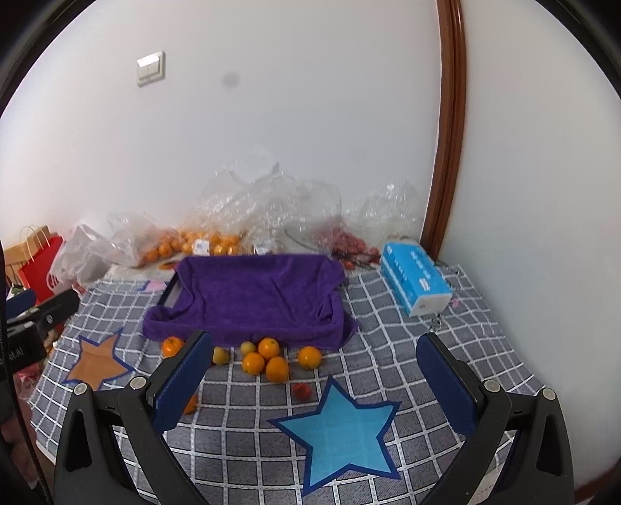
(1) checking depth order, the blue star at (342, 435) or point (307, 389) nearer the camera?
Solution: The blue star at (342, 435).
(2) checking depth order, point (211, 176) or the small red fruit at (302, 391) nearer the camera?
Solution: The small red fruit at (302, 391).
(3) checking depth order, point (451, 309) or point (454, 267) nearer the camera?
Solution: Point (451, 309).
(4) What is the depth value of point (357, 70)? Give it in centimetres.
Solution: 43.5 centimeters.
(5) How far is point (375, 303) from me, looking through this camera? Give it in centimetres.
Solution: 42.7 centimeters.
(6) How far back from the lens is point (320, 268)? Give it in centimetres.
Solution: 49.0 centimeters.
